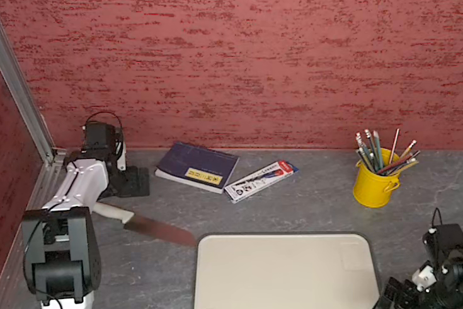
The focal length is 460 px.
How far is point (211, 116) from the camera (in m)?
1.186
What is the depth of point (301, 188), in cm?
115.7
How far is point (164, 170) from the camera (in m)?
1.167
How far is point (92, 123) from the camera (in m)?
0.913
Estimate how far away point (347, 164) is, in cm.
120.5
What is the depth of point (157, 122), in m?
1.198
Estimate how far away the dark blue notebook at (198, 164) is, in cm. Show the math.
Opposite edges: (165, 152), (231, 176)
Actual size: about 18.9 cm
Size in the image = sqrt((231 - 165)^2 + (176 - 152)^2) = 70 px
Depth = focal length * actual size / size in the image = 460 * 18.9 / 70 = 124.2 cm
